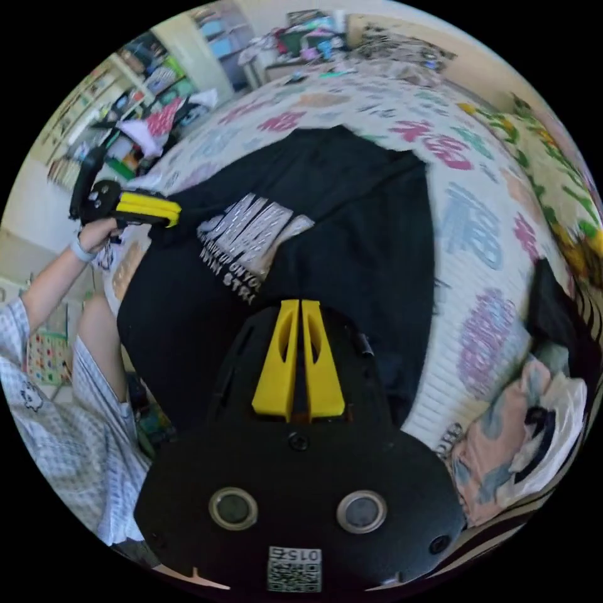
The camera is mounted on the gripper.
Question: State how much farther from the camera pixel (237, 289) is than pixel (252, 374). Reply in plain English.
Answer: Along the depth axis, pixel (237, 289) lies beyond pixel (252, 374) by 0.170 m.

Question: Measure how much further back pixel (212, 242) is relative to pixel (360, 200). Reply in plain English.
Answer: The camera's distance to pixel (212, 242) is greater than its distance to pixel (360, 200) by 0.046 m.

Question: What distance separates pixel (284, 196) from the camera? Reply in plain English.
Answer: The image puts pixel (284, 196) at a depth of 0.246 m.

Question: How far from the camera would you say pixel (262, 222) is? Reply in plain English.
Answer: Pixel (262, 222) has a depth from the camera of 0.248 m.

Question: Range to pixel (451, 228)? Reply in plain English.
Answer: Seen from the camera, pixel (451, 228) lies at a depth of 0.193 m.

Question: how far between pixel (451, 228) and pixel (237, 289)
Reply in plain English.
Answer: In the real scene, pixel (451, 228) and pixel (237, 289) are separated by 0.335 m, point to point.

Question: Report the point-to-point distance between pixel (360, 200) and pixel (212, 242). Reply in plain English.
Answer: Straight-line distance, pixel (360, 200) to pixel (212, 242): 0.246 m.

